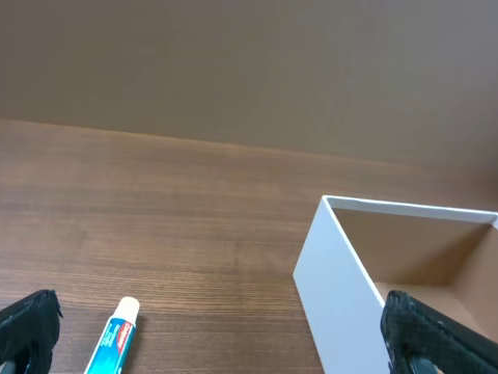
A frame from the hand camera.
Prompt: What is the separation between the fingertips and the toothpaste tube? Reply in plain English.
Response: Measured at the fingertips, my distance to the toothpaste tube is 0.176 metres.

